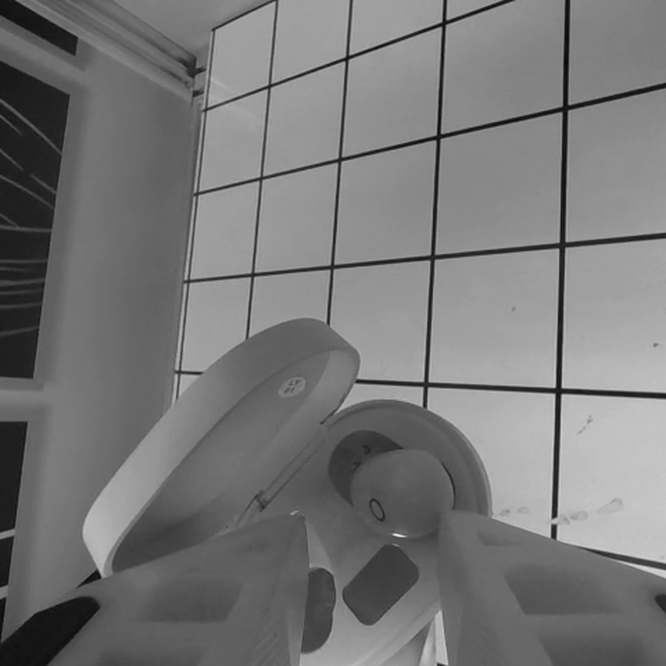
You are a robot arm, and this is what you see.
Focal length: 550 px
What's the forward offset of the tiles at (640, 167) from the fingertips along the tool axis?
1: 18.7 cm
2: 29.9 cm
2
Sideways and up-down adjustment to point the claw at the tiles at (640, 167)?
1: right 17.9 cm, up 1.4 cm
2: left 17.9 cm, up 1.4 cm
1
